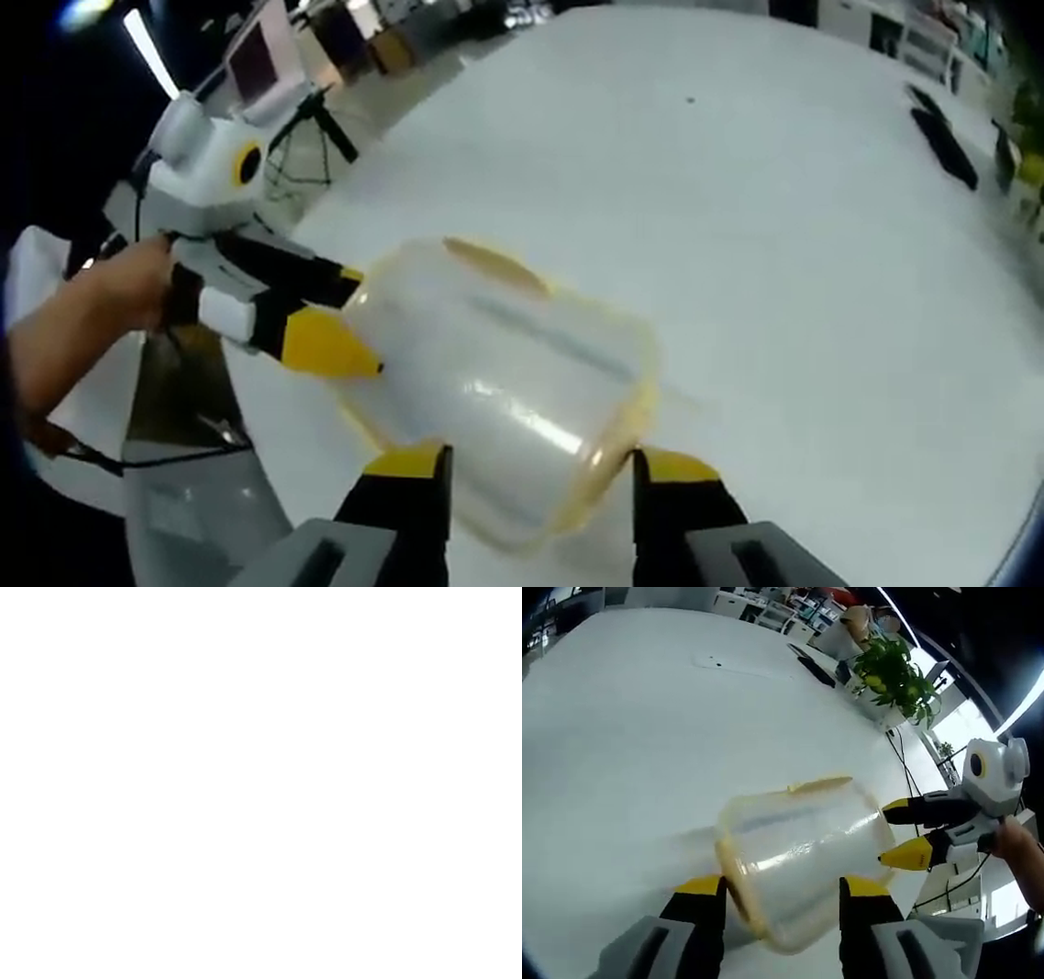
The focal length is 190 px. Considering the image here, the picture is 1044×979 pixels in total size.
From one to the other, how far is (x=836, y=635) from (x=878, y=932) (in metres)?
1.654

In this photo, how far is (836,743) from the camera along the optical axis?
386mm

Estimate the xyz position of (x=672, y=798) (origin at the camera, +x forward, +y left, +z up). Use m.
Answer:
(0.165, 0.106, -0.014)

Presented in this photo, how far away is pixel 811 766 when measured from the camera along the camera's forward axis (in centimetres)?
29.9

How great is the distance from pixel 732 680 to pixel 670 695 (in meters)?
0.134

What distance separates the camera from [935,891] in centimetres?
179.9

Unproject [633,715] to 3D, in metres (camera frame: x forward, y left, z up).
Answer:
(0.179, 0.187, 0.087)

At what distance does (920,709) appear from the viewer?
52.9 centimetres

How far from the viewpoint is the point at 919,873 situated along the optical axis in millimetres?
328

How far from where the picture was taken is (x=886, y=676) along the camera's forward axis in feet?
1.702

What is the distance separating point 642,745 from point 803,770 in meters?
0.217

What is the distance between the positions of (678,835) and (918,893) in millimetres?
447

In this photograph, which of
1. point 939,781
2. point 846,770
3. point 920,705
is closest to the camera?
point 846,770

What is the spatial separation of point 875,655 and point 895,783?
18.15 inches

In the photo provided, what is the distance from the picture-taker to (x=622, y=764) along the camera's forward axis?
148 mm

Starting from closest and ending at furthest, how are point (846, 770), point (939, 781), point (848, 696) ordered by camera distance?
point (846, 770) → point (848, 696) → point (939, 781)

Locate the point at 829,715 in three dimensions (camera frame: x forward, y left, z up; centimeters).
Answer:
(44.2, -11.1, 16.3)

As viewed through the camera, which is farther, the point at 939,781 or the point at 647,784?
the point at 939,781

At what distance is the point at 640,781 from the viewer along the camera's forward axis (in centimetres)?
15.3

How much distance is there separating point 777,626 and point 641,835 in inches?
130.71

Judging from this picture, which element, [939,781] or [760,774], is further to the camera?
[939,781]

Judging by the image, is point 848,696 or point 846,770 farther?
point 848,696

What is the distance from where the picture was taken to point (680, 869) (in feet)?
0.447
